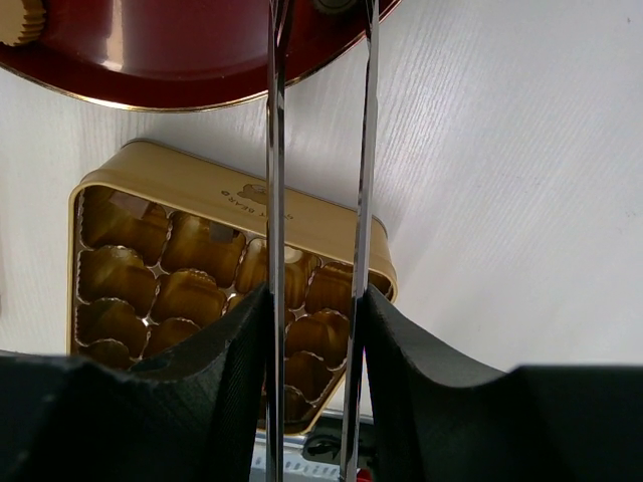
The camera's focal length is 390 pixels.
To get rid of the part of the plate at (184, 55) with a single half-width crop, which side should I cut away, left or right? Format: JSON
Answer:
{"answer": "left"}
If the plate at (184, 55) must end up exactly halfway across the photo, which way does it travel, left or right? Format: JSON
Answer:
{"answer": "right"}
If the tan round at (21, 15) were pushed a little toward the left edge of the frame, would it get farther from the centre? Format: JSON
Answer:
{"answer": "yes"}
